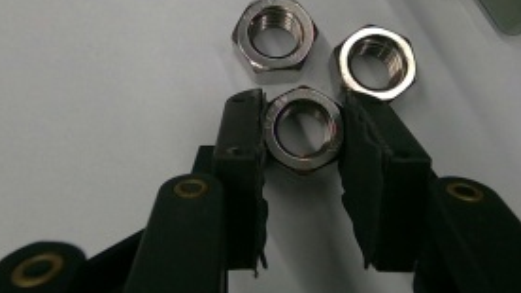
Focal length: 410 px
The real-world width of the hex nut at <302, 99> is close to 1.8 centimeters.
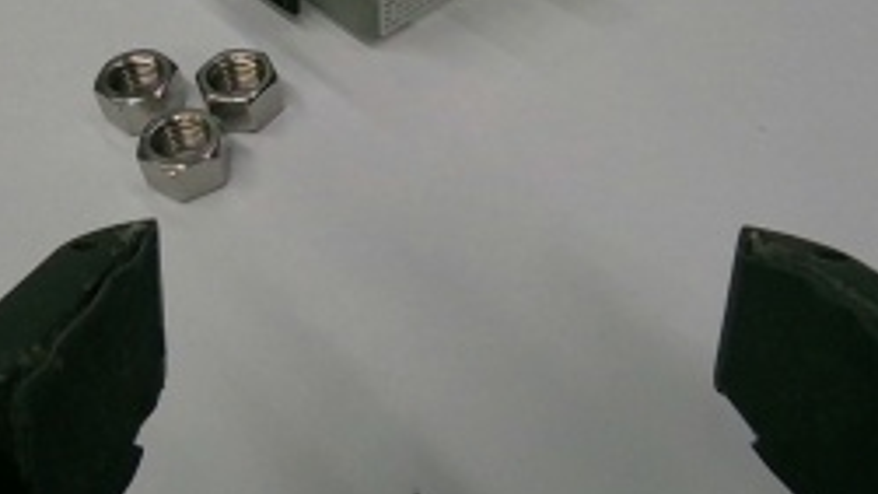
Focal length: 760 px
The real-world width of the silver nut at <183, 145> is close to 2.0 centimeters.
